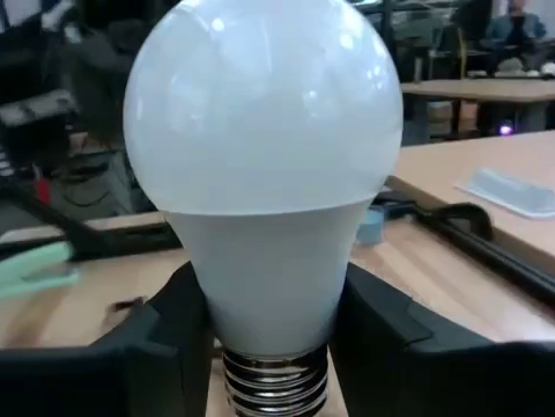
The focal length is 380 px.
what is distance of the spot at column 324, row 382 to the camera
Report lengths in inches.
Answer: Roughly 3.7 in.
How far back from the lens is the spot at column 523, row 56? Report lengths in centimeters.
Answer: About 305.0 cm.
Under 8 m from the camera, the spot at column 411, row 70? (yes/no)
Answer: Yes.
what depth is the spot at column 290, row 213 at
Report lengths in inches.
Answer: It's 2.7 in away.
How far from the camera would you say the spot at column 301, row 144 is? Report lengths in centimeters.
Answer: Somewhere near 6.5 cm.
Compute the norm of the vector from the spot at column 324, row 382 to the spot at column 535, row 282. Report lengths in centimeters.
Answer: approx 40.5 cm
